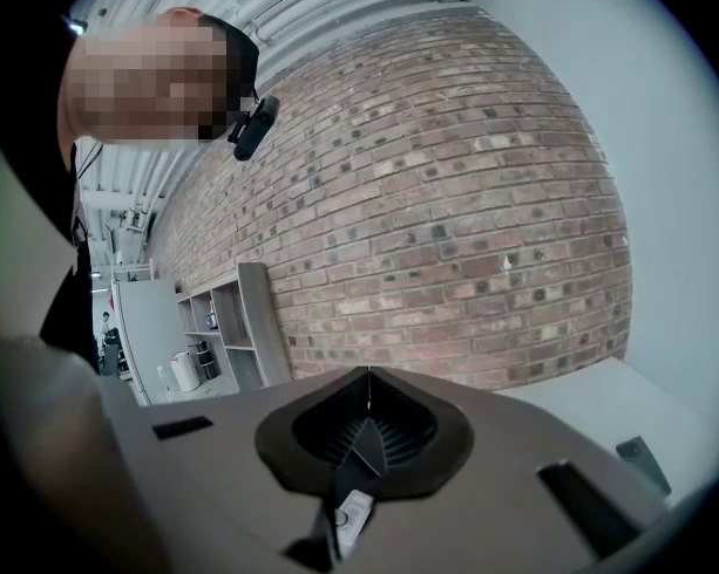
Estimate how far from the lens the spot at 469,334 is. Answer in mm. 452
Estimate how far from the lens the spot at 326,349 is. Answer in mm. 645
Estimate how far from the lens the spot at 504,309 is. Answer in mm. 407
Estimate how far from the lens the spot at 529,265 is. Answer in mm. 366
Estimate how far from the lens the spot at 221,330 is. Answer in mm. 689
